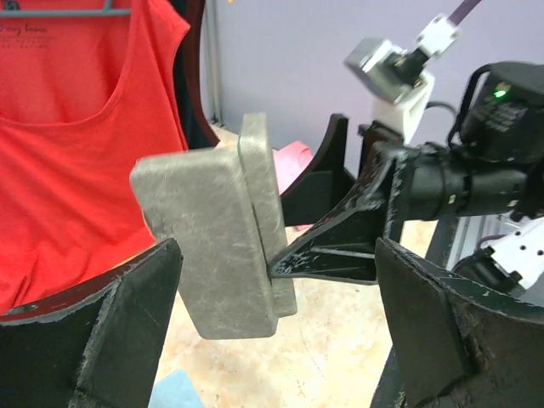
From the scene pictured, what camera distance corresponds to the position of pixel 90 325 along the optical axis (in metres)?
0.078

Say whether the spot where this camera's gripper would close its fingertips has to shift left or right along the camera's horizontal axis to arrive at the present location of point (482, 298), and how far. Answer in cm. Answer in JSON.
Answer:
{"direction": "right", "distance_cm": 5.0}

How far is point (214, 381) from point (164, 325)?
0.407 metres

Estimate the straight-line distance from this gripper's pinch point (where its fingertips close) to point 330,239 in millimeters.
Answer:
89

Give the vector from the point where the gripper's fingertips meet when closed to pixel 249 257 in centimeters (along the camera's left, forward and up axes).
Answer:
(1.8, 6.7, -1.5)

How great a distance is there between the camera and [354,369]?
19.60 inches

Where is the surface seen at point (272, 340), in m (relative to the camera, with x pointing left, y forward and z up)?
(0.006, 0.524, -0.215)

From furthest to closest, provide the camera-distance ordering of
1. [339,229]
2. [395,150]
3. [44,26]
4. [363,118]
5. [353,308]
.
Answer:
1. [363,118]
2. [353,308]
3. [44,26]
4. [339,229]
5. [395,150]

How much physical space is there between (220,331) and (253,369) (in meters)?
0.273

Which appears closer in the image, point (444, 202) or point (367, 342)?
point (444, 202)

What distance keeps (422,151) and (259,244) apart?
5.80 inches

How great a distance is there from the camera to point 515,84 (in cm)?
21.0

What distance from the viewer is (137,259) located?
11.8 cm

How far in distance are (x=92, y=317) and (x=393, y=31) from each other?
0.727 meters

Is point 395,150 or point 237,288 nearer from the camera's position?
point 395,150

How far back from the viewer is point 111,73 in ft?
1.417

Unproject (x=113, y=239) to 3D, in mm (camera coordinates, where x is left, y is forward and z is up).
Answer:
(276, 560, -59)

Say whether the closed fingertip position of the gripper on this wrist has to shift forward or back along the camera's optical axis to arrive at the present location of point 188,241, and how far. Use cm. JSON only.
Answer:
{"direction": "forward", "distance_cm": 6.0}

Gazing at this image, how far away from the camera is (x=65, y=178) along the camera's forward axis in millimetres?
485

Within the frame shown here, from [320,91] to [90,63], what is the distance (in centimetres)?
52.6

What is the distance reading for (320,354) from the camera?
512mm

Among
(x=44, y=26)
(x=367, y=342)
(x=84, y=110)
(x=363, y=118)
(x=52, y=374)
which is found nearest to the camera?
(x=52, y=374)

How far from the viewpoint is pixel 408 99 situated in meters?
0.221

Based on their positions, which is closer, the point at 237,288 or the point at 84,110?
the point at 237,288

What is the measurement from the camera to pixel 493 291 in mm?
89

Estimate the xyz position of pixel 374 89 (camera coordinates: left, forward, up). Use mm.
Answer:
(-68, 230, 80)

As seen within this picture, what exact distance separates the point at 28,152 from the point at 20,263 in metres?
0.171
